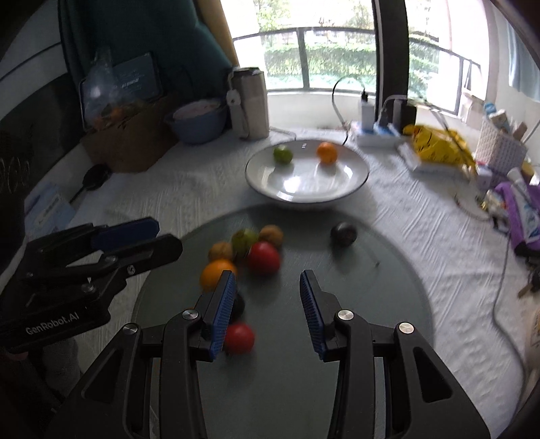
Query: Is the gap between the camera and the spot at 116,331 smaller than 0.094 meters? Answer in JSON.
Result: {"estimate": false}
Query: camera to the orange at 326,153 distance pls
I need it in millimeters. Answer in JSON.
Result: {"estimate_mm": 304}
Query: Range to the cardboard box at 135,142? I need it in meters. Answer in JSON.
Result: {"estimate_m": 0.365}
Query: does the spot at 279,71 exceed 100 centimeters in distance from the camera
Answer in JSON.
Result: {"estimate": true}
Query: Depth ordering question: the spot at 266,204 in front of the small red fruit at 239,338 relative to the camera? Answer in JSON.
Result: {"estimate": false}
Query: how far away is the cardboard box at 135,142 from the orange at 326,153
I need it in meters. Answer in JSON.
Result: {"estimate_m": 0.392}
